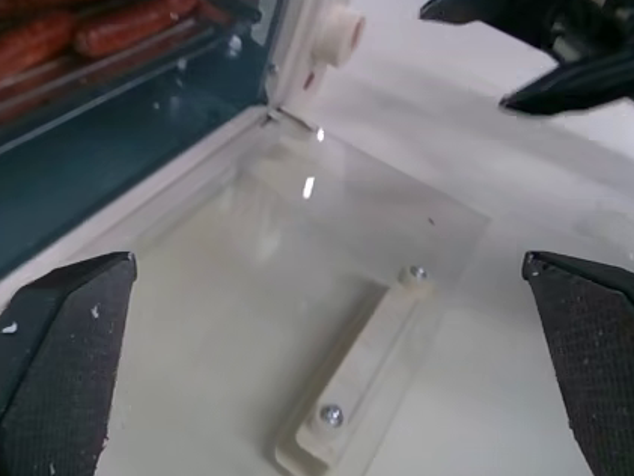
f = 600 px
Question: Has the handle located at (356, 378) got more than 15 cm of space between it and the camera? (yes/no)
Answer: yes

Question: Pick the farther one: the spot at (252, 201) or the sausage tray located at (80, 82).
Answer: spot at (252, 201)

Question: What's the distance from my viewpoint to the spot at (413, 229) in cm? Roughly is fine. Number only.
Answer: 39

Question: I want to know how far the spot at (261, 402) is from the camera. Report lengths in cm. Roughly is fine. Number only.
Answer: 27

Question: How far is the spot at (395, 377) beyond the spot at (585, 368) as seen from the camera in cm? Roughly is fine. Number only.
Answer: 22

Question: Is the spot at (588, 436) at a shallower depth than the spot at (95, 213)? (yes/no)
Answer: yes

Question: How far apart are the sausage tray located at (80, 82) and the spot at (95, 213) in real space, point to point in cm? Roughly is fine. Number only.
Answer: 6

